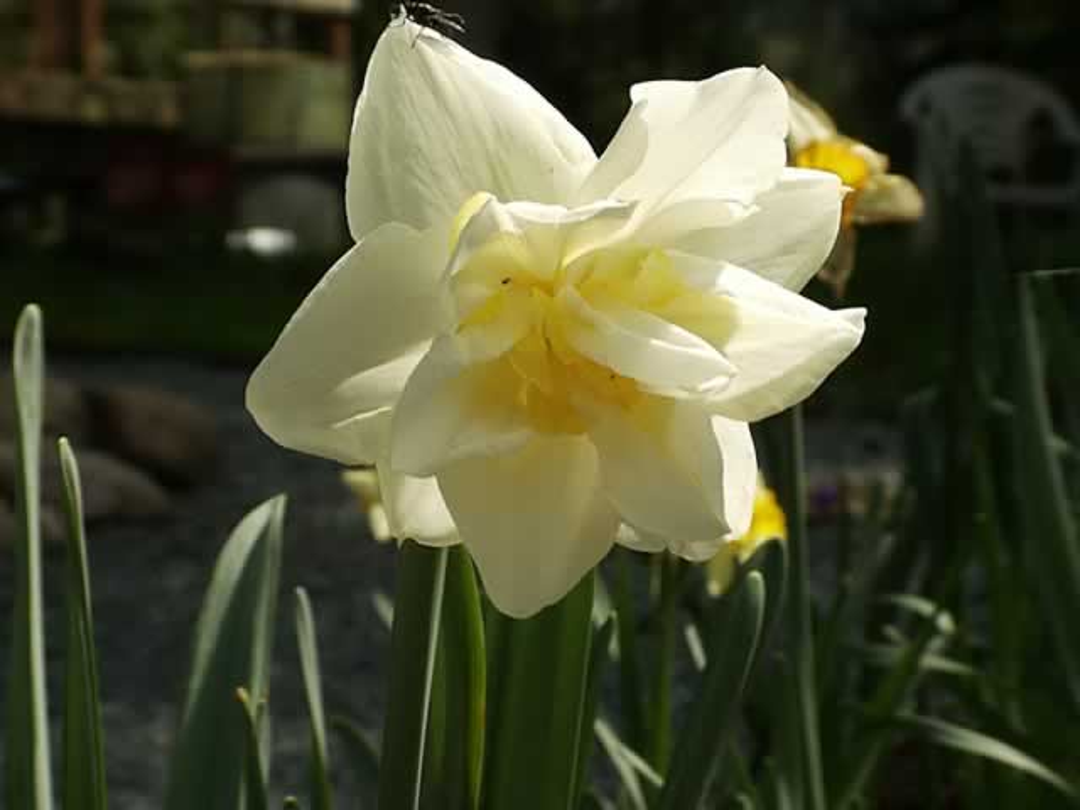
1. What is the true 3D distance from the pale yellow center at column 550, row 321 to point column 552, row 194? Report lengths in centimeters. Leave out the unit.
2.6
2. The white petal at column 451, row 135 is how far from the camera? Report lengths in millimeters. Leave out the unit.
416
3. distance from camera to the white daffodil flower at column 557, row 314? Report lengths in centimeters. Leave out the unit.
39.9
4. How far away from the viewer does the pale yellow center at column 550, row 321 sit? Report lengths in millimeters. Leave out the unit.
400
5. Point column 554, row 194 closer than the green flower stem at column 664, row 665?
Yes.
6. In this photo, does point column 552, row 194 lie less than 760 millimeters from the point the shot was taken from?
Yes.
